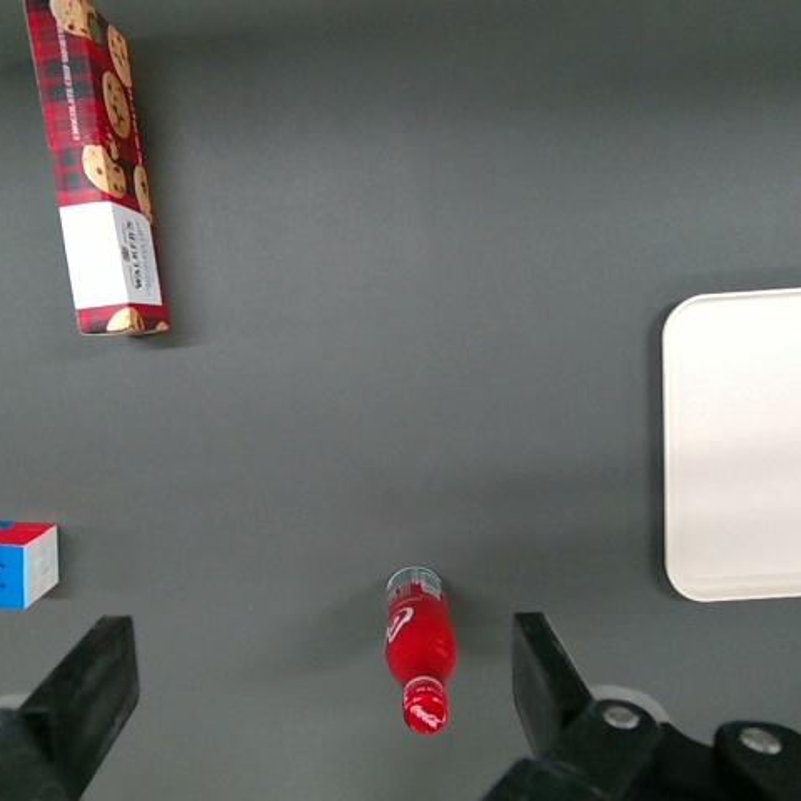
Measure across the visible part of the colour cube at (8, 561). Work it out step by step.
Actual size: about 7.5 cm
Endpoints: (8, 521), (8, 608)
Size in the image = 608 - 521 = 87 px
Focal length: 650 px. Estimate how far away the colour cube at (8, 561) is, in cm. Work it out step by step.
Depth = focal length * actual size / size in the image = 650 * 7.5 / 87 = 56.0 cm
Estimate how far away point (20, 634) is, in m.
0.591
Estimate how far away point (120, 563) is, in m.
0.581
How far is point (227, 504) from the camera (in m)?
0.572
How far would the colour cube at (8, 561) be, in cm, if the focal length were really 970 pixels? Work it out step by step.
Depth = focal length * actual size / size in the image = 970 * 7.5 / 87 = 83.6 cm
